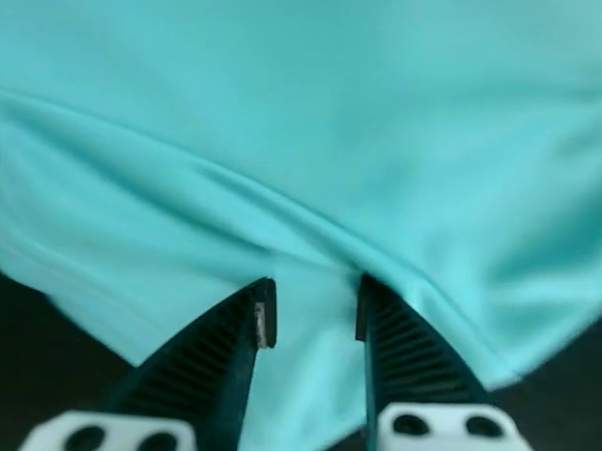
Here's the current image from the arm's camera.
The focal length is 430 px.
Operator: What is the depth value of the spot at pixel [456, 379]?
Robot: I'd say 8.8 cm.
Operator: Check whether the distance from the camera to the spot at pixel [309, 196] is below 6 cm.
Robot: No
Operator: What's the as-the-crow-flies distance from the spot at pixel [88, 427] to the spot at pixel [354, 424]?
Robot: About 10.5 cm, straight-line.
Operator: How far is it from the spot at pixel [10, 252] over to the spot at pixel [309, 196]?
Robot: Roughly 9.2 cm.
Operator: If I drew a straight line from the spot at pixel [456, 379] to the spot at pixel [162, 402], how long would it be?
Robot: My estimate is 5.8 cm.
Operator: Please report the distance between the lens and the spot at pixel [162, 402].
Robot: It's 8.4 cm away.
